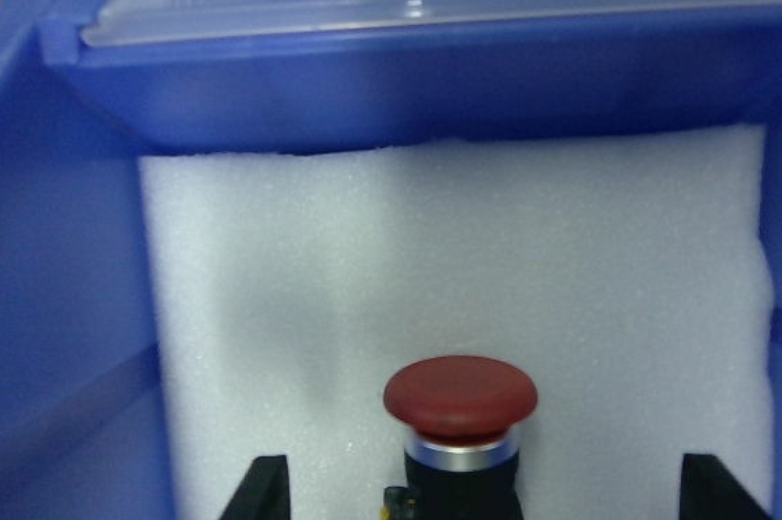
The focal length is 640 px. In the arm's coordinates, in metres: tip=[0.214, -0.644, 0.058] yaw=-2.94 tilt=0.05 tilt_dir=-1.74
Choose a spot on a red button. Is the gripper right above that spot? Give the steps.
Red button: at (460, 400)
Going straight down, the gripper lands at: (490, 467)
Offset right in the image ≈ -0.007 m
Offset up in the image ≈ 0.020 m
Image right, in the arm's axes = (cos(yaw), sin(yaw)) = (cos(-2.94), sin(-2.94)) = (-0.980, -0.200)
Image up, in the arm's axes = (-sin(yaw), cos(yaw)) = (0.200, -0.980)
Move = offset right × image right + offset up × image up = -0.007 × (-0.980, -0.200) + 0.020 × (0.200, -0.980) = (0.011, -0.018) m
Goal = tip + move = (0.214, -0.644) + (0.011, -0.018) = (0.225, -0.662) m
Length of the move = √(0.011² + (-0.018)²) = 0.021 m
Lined up (within 0.02 m)? 0.021 ≥ 0.02, so no
